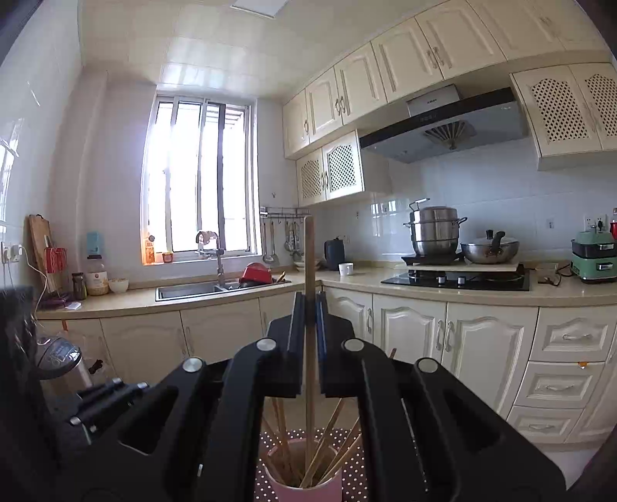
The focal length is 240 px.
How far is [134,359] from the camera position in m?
0.79

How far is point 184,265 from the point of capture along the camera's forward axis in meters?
1.49

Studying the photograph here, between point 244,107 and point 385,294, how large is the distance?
6.465 feet

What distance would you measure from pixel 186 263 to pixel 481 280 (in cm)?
177.1

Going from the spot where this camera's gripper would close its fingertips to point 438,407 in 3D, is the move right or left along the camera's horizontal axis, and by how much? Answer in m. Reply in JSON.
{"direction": "right", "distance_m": 0.034}

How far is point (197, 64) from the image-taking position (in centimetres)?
125.9

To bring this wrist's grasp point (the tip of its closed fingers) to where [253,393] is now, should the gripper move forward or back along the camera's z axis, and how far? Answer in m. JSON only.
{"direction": "back", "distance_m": 0.073}

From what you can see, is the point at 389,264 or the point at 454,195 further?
the point at 389,264

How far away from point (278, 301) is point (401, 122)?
1.15 meters

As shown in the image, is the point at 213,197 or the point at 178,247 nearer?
the point at 178,247

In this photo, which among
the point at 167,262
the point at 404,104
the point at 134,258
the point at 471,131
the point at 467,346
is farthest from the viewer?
the point at 167,262

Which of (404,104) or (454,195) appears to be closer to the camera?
(404,104)

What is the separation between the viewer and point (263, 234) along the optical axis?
1.89 m

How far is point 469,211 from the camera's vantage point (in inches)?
47.64

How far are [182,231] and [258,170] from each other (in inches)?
30.93

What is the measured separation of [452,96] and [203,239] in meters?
1.63

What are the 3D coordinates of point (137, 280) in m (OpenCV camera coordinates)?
(-1.157, 0.286, 1.264)

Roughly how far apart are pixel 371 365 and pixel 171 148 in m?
1.97

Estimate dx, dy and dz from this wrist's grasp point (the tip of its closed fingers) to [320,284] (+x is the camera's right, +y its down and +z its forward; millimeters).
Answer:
(63, 253, 1356)

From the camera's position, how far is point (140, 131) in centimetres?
127.7

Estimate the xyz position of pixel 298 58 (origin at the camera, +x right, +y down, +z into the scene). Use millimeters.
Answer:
(-90, -1330, 1392)

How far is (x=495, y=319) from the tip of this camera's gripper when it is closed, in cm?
90.3

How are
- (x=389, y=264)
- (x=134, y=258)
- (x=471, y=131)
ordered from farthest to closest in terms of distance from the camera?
(x=389, y=264), (x=134, y=258), (x=471, y=131)

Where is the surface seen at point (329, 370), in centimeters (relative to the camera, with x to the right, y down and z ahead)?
(0.6, 4.3, 7.0)

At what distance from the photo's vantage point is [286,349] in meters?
0.08

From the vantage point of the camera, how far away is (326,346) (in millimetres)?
81

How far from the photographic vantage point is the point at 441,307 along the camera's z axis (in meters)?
0.85
